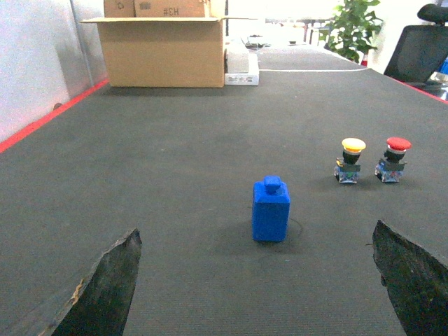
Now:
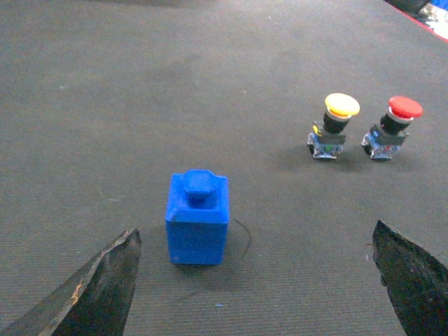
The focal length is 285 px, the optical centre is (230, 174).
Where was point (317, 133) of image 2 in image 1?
[339, 165]
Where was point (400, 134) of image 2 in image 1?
[399, 162]
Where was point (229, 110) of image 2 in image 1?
[276, 158]
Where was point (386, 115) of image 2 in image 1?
[387, 150]
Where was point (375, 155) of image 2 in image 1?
[385, 179]
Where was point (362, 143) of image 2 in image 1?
[375, 172]
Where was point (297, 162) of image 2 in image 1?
[328, 186]
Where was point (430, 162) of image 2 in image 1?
[430, 183]
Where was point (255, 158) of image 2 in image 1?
[298, 184]
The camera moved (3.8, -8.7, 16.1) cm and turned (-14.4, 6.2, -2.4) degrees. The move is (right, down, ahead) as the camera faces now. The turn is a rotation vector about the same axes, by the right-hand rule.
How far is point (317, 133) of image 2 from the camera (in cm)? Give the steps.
In image 1: (339, 165)
Lens distortion: small
Without the rotation = (339, 165) rotated by (14.4, -6.2, 2.4) degrees = (310, 97)
Parallax in y = 97 − 133 = -36 px
Pixels from centre = 97 − 174 = -77 px
Depth = (focal length × move down − pixels from centre × move ahead) ÷ parallax = (285 × (-8.7) − (-77) × 16.1) ÷ (-36) = (-2479.5 − (-1239.7)) ÷ (-36) = -1239.8 ÷ (-36) = 34.4 cm
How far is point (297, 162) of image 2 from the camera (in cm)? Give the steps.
In image 1: (328, 186)
Lens distortion: small
Without the rotation = (328, 186) rotated by (14.4, -6.2, 2.4) degrees = (297, 118)
Parallax in y = 118 − 162 = -44 px
Pixels from centre = 118 − 174 = -56 px
Depth = (focal length × move down − pixels from centre × move ahead) ÷ parallax = (285 × (-8.7) − (-56) × 16.1) ÷ (-44) = (-2479.5 − (-901.6)) ÷ (-44) = -1577.9 ÷ (-44) = 35.9 cm
